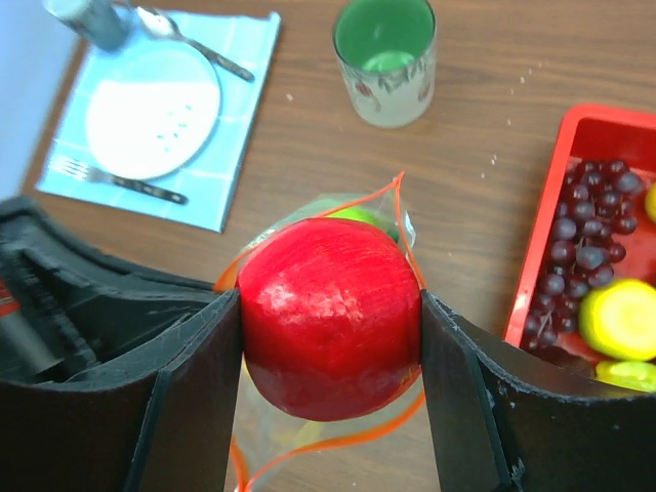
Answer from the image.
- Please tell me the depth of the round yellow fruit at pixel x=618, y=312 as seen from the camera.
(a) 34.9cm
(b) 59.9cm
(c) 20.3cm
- a
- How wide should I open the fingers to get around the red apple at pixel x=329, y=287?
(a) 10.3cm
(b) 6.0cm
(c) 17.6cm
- b
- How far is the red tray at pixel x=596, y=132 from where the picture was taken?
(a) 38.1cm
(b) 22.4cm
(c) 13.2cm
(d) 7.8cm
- a
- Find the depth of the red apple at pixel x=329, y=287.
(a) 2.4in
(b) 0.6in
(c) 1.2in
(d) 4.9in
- d
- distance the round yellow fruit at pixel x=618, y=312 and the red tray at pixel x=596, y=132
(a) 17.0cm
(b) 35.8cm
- a
